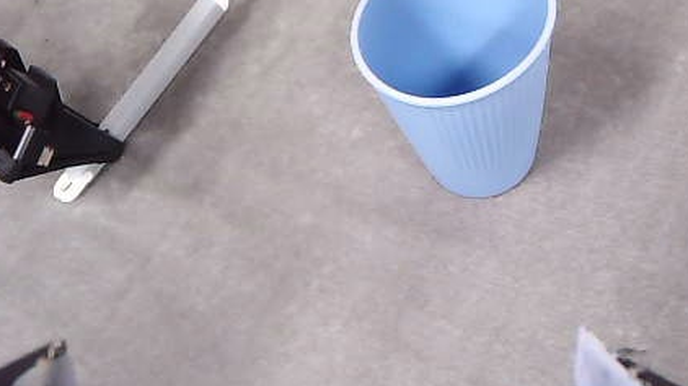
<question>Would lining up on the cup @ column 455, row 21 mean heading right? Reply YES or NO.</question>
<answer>YES</answer>
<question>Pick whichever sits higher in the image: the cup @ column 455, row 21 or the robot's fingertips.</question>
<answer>the cup @ column 455, row 21</answer>
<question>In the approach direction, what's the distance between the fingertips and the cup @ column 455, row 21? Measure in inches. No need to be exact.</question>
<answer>9</answer>
